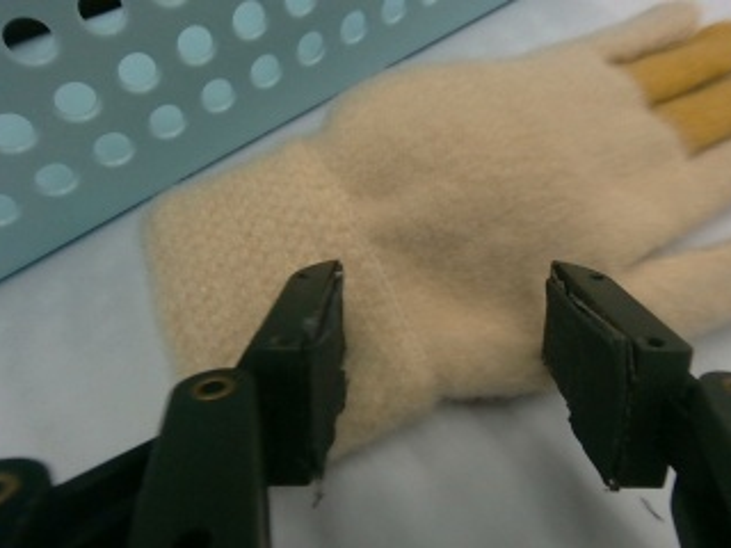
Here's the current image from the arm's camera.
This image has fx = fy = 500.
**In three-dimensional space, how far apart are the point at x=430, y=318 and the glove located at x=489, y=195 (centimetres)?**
approx 3.0 cm

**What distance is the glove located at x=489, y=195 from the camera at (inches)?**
It's 4.2 in away.

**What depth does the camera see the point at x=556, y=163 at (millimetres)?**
Maybe 110 mm.

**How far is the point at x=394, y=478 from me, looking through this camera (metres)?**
That's 0.104 m.

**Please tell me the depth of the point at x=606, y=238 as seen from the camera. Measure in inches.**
It's roughly 4.3 in from the lens.

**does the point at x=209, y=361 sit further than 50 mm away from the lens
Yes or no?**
Yes.

